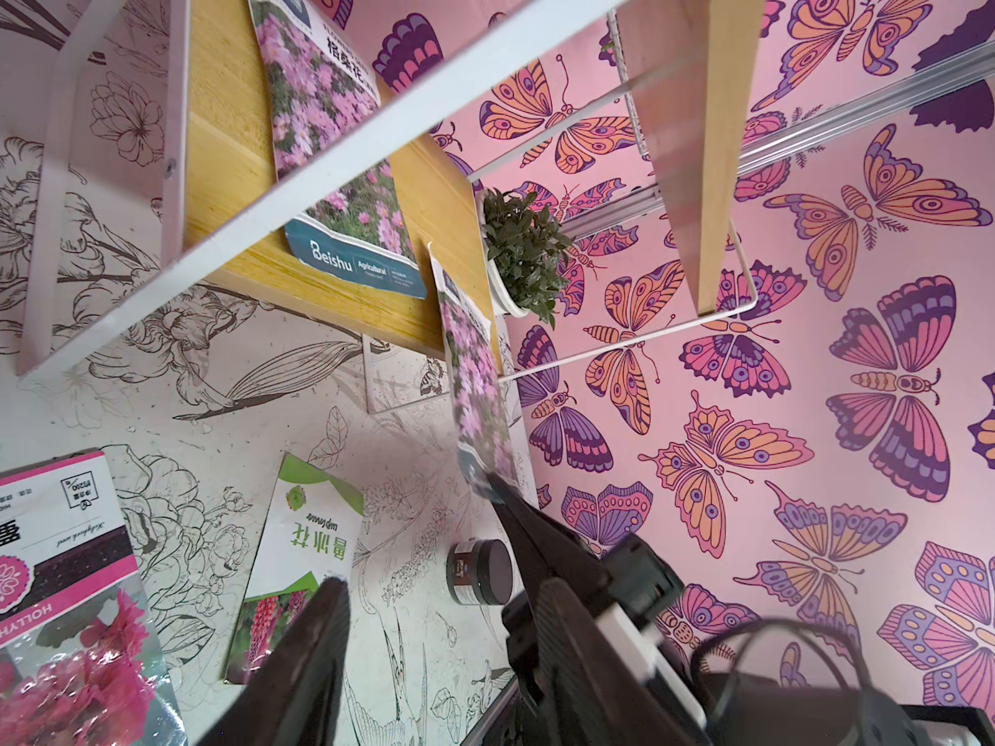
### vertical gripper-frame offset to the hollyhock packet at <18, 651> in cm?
down by 11.5

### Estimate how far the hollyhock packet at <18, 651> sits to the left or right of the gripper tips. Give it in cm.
left by 20.4

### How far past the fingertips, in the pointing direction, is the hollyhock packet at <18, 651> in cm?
5.7

